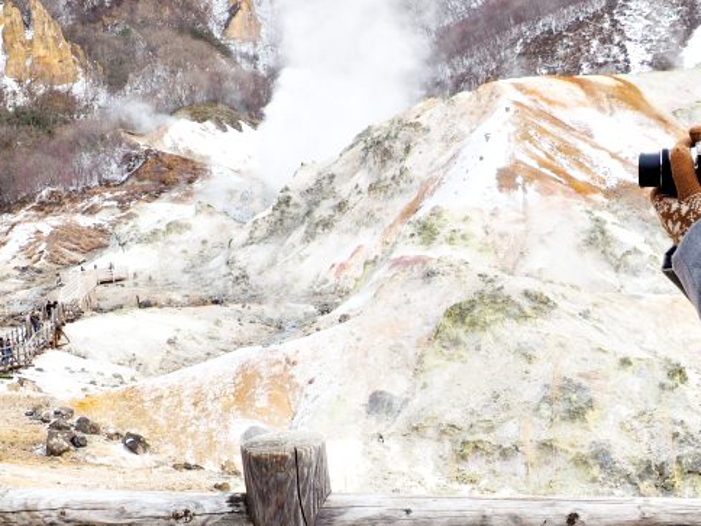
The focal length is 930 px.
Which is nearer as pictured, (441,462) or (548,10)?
(441,462)

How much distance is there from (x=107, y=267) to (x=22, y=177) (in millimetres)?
22841

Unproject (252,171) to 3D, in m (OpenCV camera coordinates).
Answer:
(-5.12, -4.77, 50.54)

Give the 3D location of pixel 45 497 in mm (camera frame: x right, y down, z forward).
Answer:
(-708, 549, 2178)

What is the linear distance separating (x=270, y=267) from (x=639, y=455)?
15758 mm

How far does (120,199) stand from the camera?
43416 mm

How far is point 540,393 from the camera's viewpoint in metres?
11.9

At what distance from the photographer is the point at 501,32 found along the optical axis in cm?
5650

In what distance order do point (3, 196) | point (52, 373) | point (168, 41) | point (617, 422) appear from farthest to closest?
point (168, 41) → point (3, 196) → point (52, 373) → point (617, 422)

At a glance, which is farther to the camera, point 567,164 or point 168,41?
point 168,41

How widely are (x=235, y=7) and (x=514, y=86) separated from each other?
53.3 metres

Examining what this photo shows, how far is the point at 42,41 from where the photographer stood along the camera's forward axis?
59246 millimetres

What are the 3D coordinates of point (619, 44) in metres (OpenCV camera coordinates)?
(13.26, -10.71, 45.92)

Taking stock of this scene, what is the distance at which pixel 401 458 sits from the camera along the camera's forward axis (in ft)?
38.3

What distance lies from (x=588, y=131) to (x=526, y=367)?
1042 cm

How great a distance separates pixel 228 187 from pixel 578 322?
109 ft

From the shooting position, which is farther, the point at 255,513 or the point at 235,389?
the point at 235,389

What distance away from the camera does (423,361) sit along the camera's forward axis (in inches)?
512

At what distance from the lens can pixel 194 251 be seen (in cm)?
3058

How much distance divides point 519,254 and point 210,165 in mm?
34670

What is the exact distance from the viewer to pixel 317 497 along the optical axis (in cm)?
192

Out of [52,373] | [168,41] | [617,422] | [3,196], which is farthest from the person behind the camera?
[168,41]

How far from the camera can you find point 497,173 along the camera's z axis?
62.1 ft
